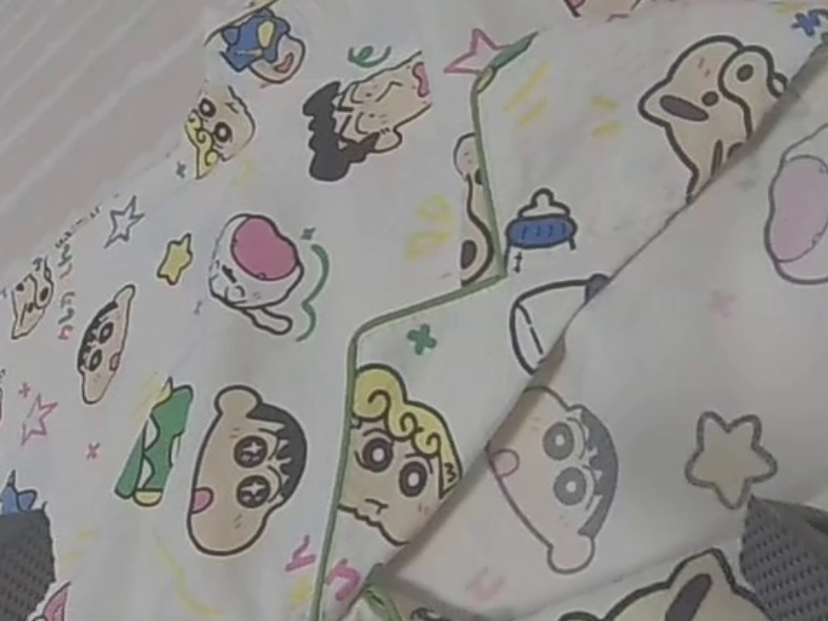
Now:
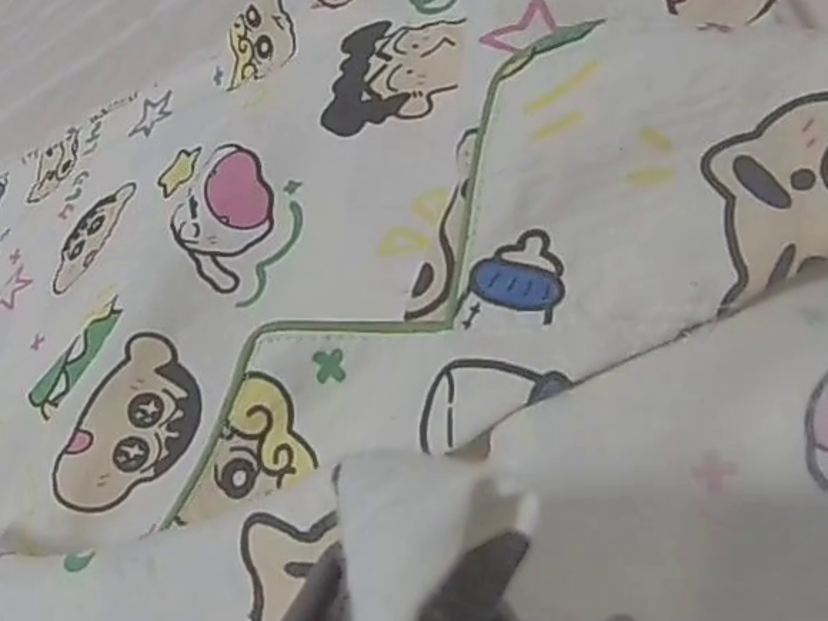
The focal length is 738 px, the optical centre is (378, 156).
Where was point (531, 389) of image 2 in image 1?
[584, 291]
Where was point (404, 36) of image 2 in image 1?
[356, 89]
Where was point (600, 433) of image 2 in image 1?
[639, 304]
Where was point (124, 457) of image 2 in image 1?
[249, 496]
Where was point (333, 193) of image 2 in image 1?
[345, 227]
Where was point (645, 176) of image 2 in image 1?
[604, 128]
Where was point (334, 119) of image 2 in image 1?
[321, 169]
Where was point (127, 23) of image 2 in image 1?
[44, 154]
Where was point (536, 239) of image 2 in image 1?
[542, 195]
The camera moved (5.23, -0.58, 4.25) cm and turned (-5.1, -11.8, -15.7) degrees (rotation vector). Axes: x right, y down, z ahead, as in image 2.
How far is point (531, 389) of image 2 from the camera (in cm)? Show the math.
In image 1: (584, 291)
Lens distortion: small
With the camera's turn undone = (584, 291) rotated by (5.1, 11.8, 15.7) degrees = (714, 307)
Parallax in x = 714 - 531 = 183 px
Pixels from centre = 714 - 378 = 336 px
Depth = (focal length * move right - pixels from centre * move ahead) / parallax = (738 * 5.23 - 336 * 4.25) / 183 = (3859.74 - 1428) / 183 = 2431.74 / 183 = 13.3 cm
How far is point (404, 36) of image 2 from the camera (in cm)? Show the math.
In image 1: (356, 89)
Lens distortion: small
With the camera's turn undone = (356, 89) rotated by (5.1, 11.8, 15.7) degrees = (537, 38)
Parallax in x = 537 - 404 = 133 px
Pixels from centre = 537 - 378 = 159 px
Depth = (focal length * move right - pixels from centre * move ahead) / parallax = (738 * 5.23 - 159 * 4.25) / 133 = (3859.74 - 675.75) / 133 = 3183.99 / 133 = 23.9 cm
